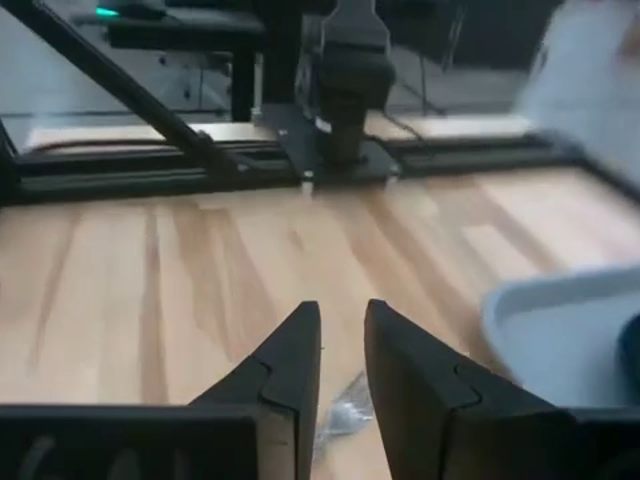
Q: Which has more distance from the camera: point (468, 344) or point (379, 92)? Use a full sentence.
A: Of point (379, 92) and point (468, 344), the camera is farther from point (379, 92).
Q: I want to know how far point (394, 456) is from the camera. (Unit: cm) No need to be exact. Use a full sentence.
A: Along the camera's viewing axis, point (394, 456) is 8 centimetres out.
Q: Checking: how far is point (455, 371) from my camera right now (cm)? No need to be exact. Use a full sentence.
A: Point (455, 371) is at a depth of 7 centimetres.
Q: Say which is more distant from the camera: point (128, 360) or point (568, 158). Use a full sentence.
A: Out of point (128, 360) and point (568, 158), the one further from the camera is point (568, 158).
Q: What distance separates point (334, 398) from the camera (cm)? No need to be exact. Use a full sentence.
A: In camera coordinates, point (334, 398) has a depth of 29 centimetres.
